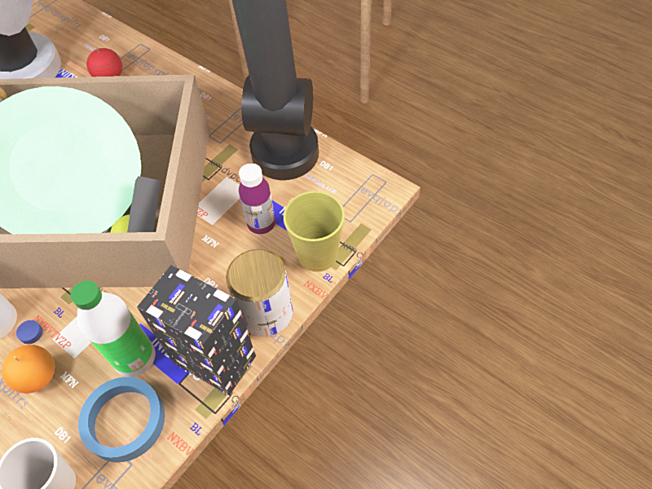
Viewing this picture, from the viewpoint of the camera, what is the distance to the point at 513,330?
1.502 meters

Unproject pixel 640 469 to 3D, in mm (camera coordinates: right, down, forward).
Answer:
(671, 480, 1318)

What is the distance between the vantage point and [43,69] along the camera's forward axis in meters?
1.088

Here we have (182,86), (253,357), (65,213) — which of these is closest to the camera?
(253,357)

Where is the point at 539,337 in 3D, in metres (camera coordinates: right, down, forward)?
(0.516, 0.223, 1.491)

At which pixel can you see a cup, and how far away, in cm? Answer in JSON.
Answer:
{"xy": [314, 223], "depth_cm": 88.0}

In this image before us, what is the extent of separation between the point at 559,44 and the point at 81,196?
1721mm

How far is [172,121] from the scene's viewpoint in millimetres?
1004

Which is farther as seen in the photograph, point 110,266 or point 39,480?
point 110,266

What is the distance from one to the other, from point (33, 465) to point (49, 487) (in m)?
0.068

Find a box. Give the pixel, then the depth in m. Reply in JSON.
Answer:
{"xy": [199, 328], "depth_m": 0.659}

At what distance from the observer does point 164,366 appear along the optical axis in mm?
812

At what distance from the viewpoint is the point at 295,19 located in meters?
2.168

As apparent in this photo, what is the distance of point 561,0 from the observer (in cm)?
216.9

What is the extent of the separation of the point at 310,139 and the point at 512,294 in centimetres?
81.7

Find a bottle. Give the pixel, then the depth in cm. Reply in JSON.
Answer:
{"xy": [256, 200], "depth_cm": 85.0}

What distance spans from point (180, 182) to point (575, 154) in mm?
1329

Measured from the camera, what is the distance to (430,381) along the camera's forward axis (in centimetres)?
144.2

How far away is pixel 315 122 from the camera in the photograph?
6.232 feet

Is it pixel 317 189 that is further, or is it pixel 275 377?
pixel 275 377
